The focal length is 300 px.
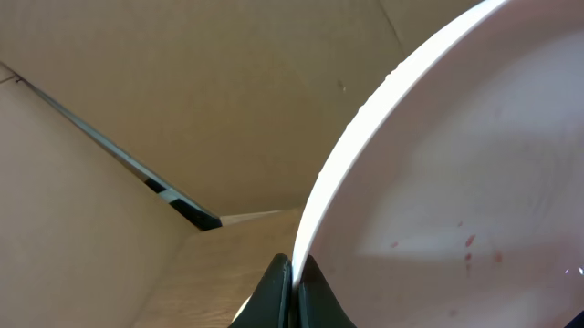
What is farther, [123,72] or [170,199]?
[170,199]

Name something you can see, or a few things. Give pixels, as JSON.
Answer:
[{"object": "white plate", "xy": [455, 164]}]

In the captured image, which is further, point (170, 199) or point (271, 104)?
point (170, 199)

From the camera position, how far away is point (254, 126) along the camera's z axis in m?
0.581

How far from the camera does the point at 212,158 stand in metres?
0.722

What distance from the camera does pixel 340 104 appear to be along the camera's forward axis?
473 millimetres

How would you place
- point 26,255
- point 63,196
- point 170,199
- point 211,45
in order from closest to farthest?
1. point 211,45
2. point 26,255
3. point 63,196
4. point 170,199

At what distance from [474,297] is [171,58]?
54.1cm

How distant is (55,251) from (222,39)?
665mm

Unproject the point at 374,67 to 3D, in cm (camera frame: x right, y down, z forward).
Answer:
(11.3, -13.5, 41.2)

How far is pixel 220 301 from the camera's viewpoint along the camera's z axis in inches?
25.22

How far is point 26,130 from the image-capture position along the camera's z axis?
72.8 centimetres

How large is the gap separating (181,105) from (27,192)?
0.453 m

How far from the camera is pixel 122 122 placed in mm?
730

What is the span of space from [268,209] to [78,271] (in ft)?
1.637

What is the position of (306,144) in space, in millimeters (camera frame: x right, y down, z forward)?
(24, -39, 571)

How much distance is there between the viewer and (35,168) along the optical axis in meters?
0.719

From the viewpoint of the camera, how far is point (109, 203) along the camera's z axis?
2.733ft
